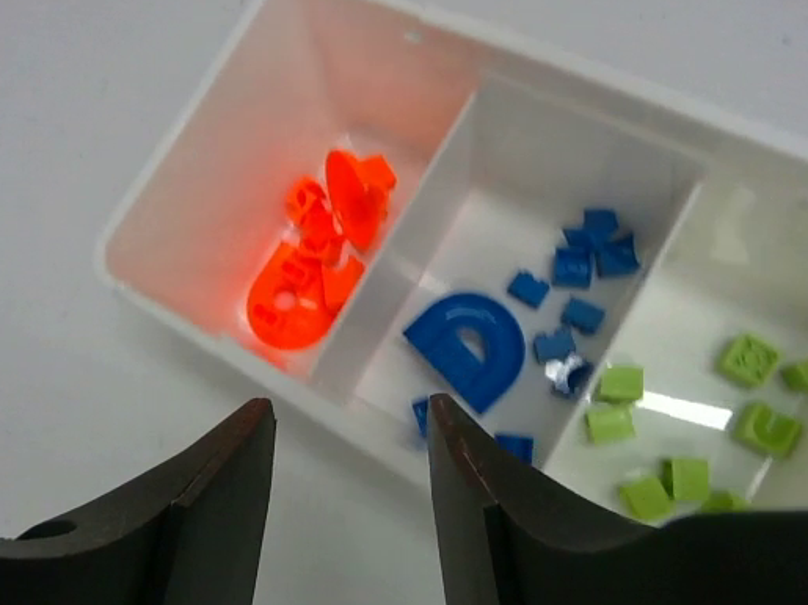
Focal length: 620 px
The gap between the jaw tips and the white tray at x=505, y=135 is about 6.0 in.
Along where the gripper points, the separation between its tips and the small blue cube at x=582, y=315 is 3.5 in.
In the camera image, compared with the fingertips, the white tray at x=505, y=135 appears higher.
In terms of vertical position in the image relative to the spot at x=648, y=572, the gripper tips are further up.
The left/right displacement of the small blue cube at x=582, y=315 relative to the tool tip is 3.7 in right.
